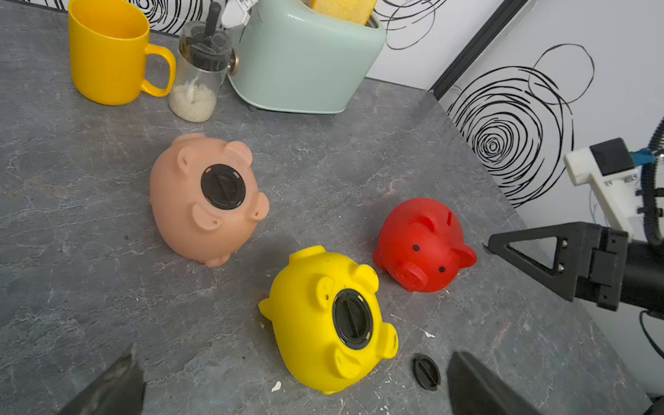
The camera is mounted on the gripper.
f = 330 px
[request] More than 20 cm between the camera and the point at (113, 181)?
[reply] Yes
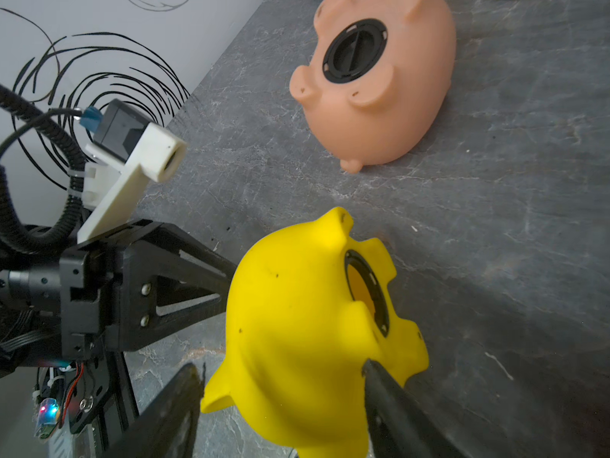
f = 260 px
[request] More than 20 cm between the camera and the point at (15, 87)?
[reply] Yes
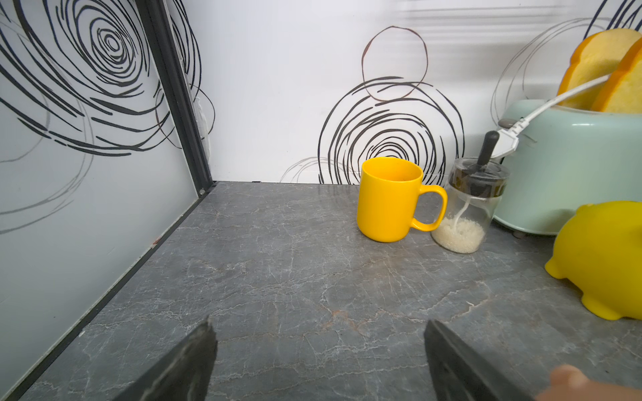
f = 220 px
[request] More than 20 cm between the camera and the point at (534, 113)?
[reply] Yes
